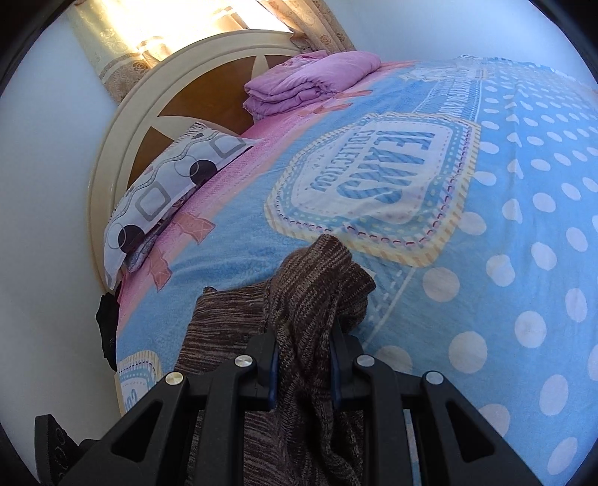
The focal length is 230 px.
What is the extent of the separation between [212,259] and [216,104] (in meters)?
0.852

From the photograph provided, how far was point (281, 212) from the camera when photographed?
31.3cm

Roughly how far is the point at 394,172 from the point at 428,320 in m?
0.191

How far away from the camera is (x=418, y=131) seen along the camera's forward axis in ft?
0.918

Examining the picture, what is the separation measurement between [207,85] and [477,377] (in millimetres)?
1153

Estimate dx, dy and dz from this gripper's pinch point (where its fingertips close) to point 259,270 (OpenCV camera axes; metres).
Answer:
(-0.049, -0.022, 0.129)

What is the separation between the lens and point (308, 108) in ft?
2.030

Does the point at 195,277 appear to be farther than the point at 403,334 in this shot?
Yes

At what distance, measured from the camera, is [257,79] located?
76.4 centimetres

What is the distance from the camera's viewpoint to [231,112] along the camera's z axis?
2.782 feet

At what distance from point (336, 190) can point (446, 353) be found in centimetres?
23.1

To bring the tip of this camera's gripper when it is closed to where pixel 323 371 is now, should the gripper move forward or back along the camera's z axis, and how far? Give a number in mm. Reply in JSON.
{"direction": "back", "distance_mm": 40}

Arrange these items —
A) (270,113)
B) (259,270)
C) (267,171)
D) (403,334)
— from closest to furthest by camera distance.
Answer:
(403,334)
(259,270)
(267,171)
(270,113)

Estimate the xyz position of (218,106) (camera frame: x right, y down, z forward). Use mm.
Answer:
(-365, -662, 800)

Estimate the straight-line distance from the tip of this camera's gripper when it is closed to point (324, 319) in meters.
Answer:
0.032

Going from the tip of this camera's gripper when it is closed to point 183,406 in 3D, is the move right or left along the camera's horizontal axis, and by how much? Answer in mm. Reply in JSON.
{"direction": "left", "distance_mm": 39}

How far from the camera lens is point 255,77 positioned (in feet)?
2.574

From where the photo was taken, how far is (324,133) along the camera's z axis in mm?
432

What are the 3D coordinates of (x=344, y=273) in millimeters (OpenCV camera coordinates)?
(22, 8, 116)

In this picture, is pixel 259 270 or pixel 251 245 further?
pixel 251 245

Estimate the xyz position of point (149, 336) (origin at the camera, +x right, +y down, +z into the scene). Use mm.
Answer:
(-238, 122, 286)

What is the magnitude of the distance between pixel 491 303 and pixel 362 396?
0.433 feet

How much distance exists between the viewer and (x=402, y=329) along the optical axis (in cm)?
14.8

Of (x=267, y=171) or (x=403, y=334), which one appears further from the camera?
(x=267, y=171)

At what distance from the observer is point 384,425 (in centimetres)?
4.6

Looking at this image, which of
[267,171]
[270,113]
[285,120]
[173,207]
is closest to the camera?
[267,171]

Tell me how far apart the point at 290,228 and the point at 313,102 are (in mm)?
647
